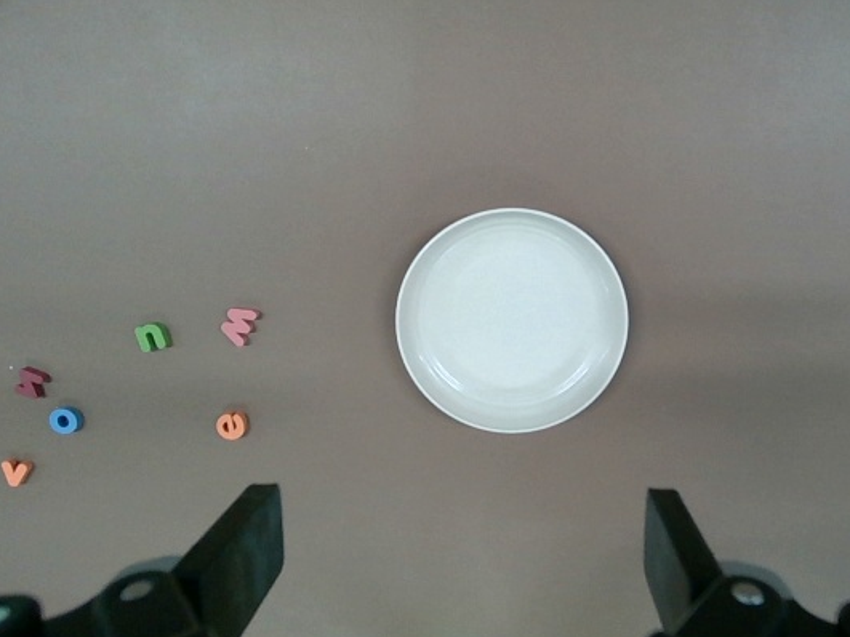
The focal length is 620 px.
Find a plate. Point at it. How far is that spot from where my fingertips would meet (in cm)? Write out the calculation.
Where the fingertips would meet: at (469, 503), depth ~ 16.4 cm
Plate: at (511, 308), depth ~ 54.8 cm
Ahead = object depth - fingertip depth = 54.8 - 16.4 = 38.4 cm
Right of the fingertips ~ 1.2 cm
Down from the fingertips ~ -3.3 cm
Total distance = sqrt(ahead**2 + right**2 + down**2) = sqrt(38.4**2 + 1.2**2 + (-3.3)**2) = 38.6 cm
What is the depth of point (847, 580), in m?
0.60
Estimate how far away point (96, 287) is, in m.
0.55
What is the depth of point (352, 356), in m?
0.56
